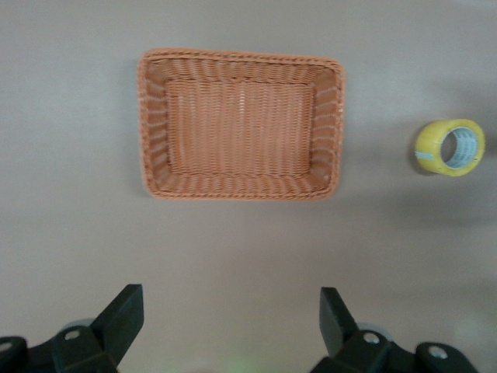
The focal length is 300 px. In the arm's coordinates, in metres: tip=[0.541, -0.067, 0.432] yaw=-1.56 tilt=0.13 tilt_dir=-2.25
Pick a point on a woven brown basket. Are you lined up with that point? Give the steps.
Woven brown basket: at (238, 124)
Where the gripper would land: (223, 187)
Error right in the picture: about 0.033 m
Error up in the picture: about 0.114 m
Picture right, in the arm's axes = (cos(yaw), sin(yaw)) = (cos(-1.56), sin(-1.56)) = (0.011, -1.000)
Picture up, in the arm's axes = (-sin(yaw), cos(yaw)) = (1.000, 0.011)
Move = error right * picture right + error up * picture up = 0.033 * (0.011, -1.000) + 0.114 * (1.000, 0.011) = (0.114, -0.032) m
Target = tip + move = (0.541, -0.067) + (0.114, -0.032) = (0.655, -0.099) m
Distance to move = sqrt(0.114^2 + (-0.032)^2) = 0.118 m
Lined up (within 0.02 m)? 0.118 >= 0.02, so no
